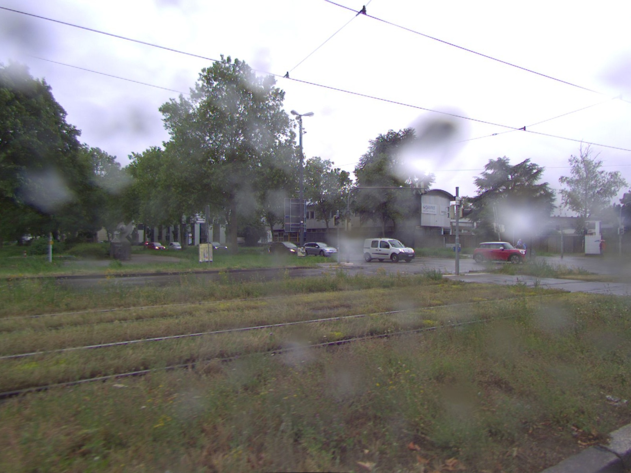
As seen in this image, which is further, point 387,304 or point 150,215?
point 150,215

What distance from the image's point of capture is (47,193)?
23.0 meters

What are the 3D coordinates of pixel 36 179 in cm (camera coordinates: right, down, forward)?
(-1627, -321, 2249)

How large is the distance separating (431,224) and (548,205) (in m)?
28.2

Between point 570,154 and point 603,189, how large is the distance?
18.9 ft

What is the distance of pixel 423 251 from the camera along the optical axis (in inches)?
1515

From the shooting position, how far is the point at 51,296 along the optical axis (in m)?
8.70

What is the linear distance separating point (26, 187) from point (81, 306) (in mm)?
17412

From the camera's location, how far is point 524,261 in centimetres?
1853

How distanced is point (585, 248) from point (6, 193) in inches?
2035

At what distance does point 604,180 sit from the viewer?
1950 inches

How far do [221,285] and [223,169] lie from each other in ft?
83.4

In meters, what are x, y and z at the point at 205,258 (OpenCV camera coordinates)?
(-5.54, 1.06, 19.44)

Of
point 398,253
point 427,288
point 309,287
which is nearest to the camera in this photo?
point 427,288

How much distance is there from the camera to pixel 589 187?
161 feet

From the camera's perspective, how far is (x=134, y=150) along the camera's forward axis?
5726 centimetres

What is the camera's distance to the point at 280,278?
39.5 ft

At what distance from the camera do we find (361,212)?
64580 mm

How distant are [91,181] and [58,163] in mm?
4309

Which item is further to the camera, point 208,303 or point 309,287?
point 309,287

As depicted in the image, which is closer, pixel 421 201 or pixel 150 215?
pixel 150 215

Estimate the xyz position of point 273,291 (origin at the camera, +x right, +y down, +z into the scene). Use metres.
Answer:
(-1.19, 1.47, 10.90)

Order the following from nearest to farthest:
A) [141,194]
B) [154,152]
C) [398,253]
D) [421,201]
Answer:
[398,253] → [154,152] → [141,194] → [421,201]
